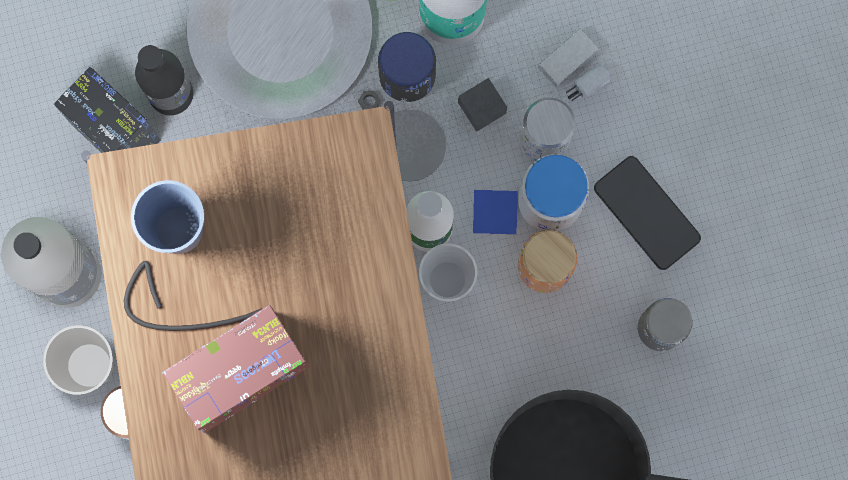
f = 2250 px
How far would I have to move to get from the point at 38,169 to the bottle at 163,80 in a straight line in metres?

0.26 meters.

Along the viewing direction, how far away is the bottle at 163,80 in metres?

2.80 meters.

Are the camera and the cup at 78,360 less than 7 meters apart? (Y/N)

Y.

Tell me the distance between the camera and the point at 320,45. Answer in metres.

2.97 meters.

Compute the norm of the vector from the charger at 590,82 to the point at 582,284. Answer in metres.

0.26 meters.

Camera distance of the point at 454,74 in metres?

2.97 meters.

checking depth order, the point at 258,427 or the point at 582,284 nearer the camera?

The point at 258,427.

